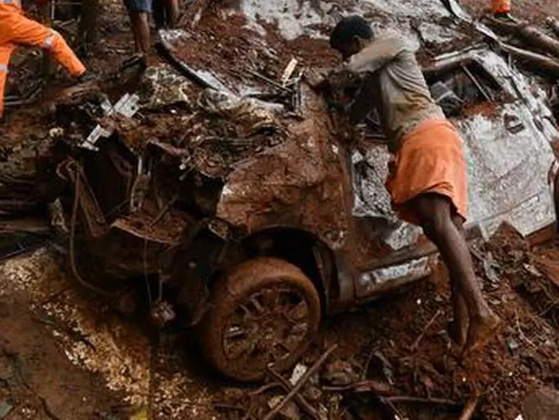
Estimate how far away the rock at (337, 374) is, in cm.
398.0
